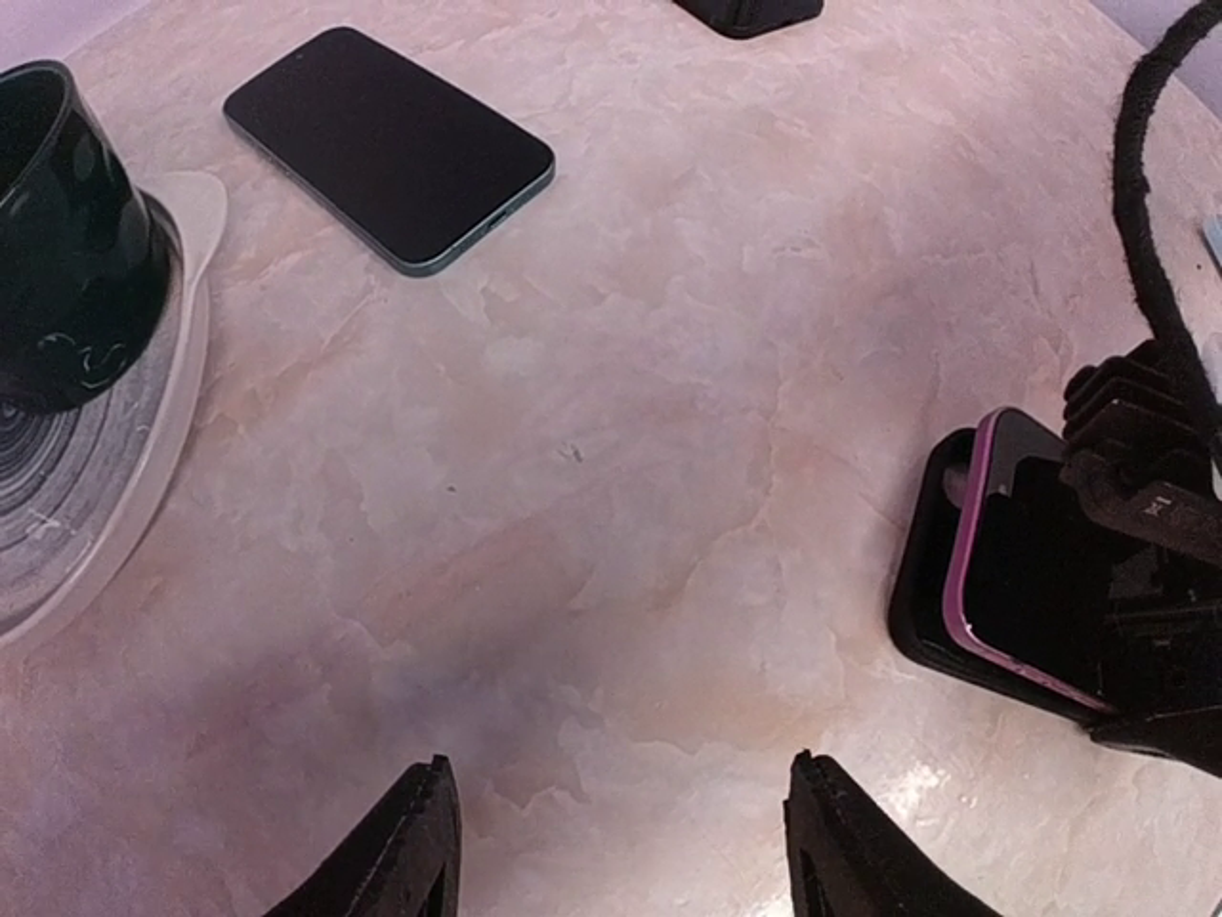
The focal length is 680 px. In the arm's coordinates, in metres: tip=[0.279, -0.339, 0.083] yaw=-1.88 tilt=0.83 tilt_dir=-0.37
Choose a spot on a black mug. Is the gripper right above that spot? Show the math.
Black mug: pixel (83, 247)
Spot straight below the gripper: (602, 761)
Offset right in the image ≈ -0.146 m
Offset up in the image ≈ 0.122 m
Image right, in the arm's axes = (cos(yaw), sin(yaw)) = (cos(-1.88), sin(-1.88)) = (-0.304, -0.953)
Image up, in the arm's axes = (-sin(yaw), cos(yaw)) = (0.953, -0.304)
Move = offset right × image right + offset up × image up = -0.146 × (-0.304, -0.953) + 0.122 × (0.953, -0.304) = (0.161, 0.102) m
Goal = tip + move = (0.279, -0.339) + (0.161, 0.102) = (0.440, -0.237) m
Length of the move = √(0.161² + 0.102²) = 0.191 m
Lined up (within 0.02 m)? 0.191 ≥ 0.02, so no
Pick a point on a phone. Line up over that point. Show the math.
Phone: pixel (401, 153)
Spot straight below the gripper: (602, 761)
Offset right in the image ≈ -0.071 m
Offset up in the image ≈ 0.200 m
Image right, in the arm's axes = (cos(yaw), sin(yaw)) = (cos(-1.88), sin(-1.88)) = (-0.304, -0.953)
Image up, in the arm's axes = (-sin(yaw), cos(yaw)) = (0.953, -0.304)
Move = offset right × image right + offset up × image up = -0.071 × (-0.304, -0.953) + 0.200 × (0.953, -0.304) = (0.212, 0.007) m
Goal = tip + move = (0.279, -0.339) + (0.212, 0.007) = (0.491, -0.332) m
Length of the move = √(0.212² + 0.007²) = 0.212 m
Lined up before the move (within 0.02 m)? 0.212 ≥ 0.02, so no
